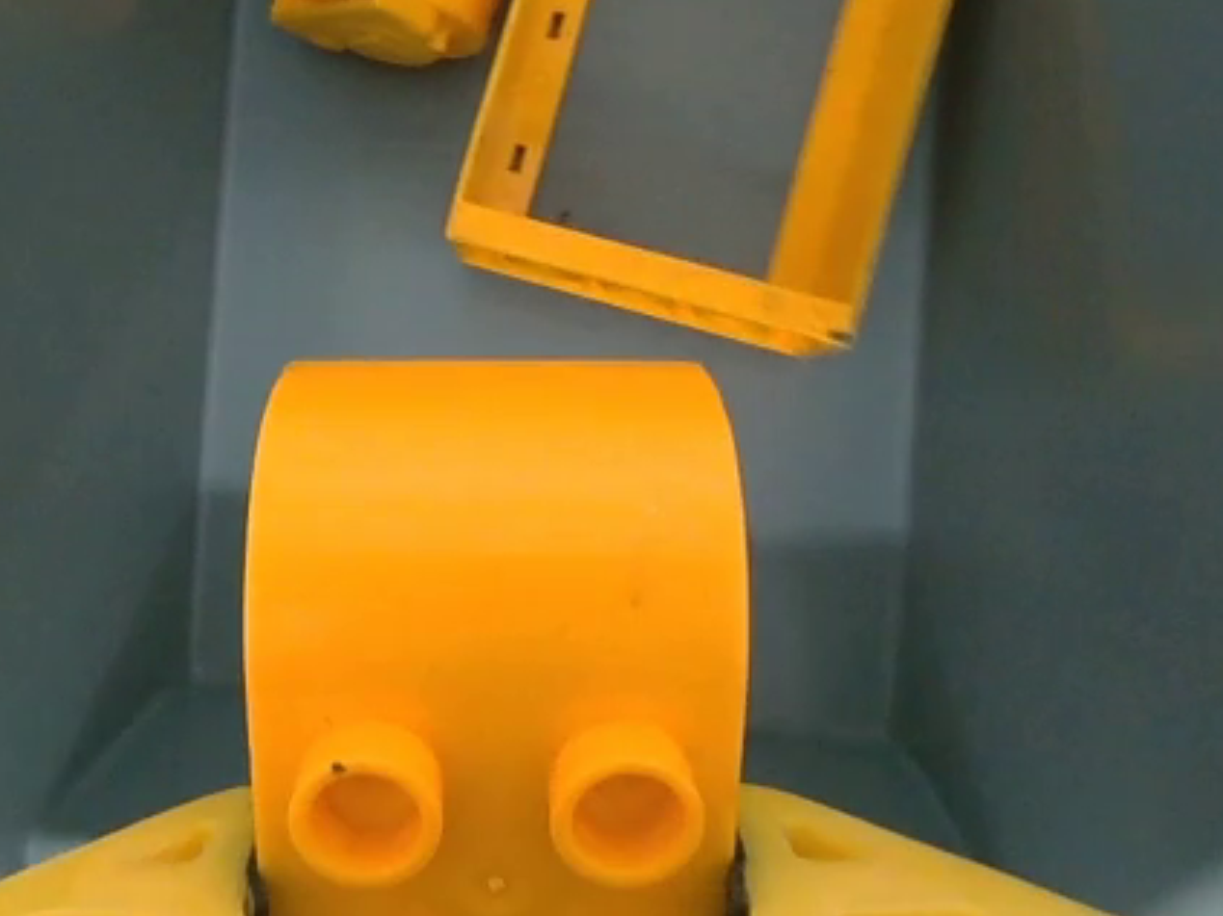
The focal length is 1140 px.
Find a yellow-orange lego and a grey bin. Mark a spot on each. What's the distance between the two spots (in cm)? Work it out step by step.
Yellow-orange lego: pixel (498, 547), depth ≈ 6.8 cm
Grey bin: pixel (1091, 527), depth ≈ 13.3 cm
Gap across the image ≈ 7.1 cm
Depth gap = 13.3 − 6.8 = 6.5 cm
Straight-line distance = √(gap across the image² + depth gap²) = √(7.1² + 6.5²) = 9.6 cm
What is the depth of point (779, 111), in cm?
20.2
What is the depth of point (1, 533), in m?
0.140
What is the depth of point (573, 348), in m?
0.206
